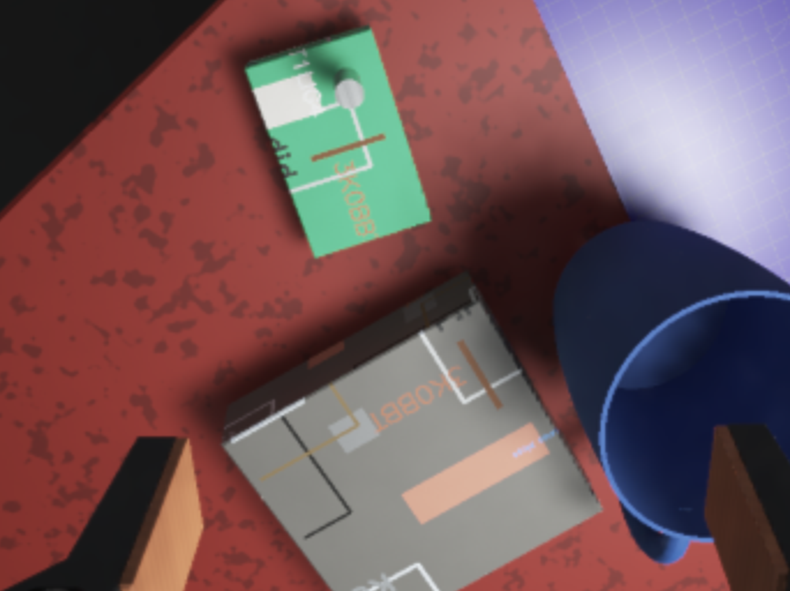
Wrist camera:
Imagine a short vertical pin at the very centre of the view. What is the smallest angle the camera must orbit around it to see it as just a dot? 21 deg.
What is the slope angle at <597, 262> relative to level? 83 deg.
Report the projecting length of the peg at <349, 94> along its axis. 1.1 inches.
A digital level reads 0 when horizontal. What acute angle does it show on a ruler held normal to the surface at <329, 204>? 90 deg.
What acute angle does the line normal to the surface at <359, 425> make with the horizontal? 90 deg.
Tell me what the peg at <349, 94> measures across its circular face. 0.4 inches.
